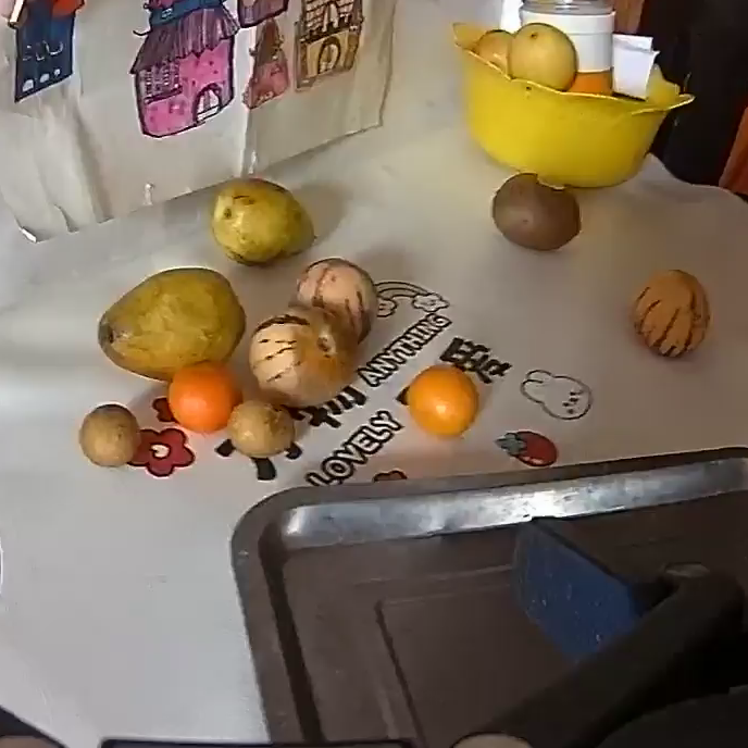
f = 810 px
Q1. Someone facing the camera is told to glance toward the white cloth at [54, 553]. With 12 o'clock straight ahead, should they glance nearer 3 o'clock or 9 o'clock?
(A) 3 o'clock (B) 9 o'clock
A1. (A) 3 o'clock

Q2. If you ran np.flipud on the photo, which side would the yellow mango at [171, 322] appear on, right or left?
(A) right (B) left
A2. (B) left

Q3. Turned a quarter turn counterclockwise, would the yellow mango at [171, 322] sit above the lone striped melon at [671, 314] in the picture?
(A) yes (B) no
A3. (B) no

